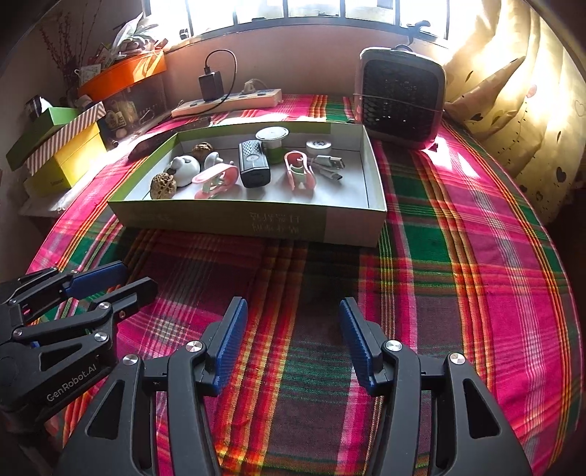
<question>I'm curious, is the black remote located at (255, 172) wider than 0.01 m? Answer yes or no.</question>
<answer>Yes</answer>
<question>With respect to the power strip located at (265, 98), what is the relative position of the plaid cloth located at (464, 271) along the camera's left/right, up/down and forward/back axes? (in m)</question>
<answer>Right: 0.182 m / down: 0.309 m / back: 0.238 m</answer>
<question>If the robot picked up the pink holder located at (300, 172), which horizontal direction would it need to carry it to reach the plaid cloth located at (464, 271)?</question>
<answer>Right</answer>
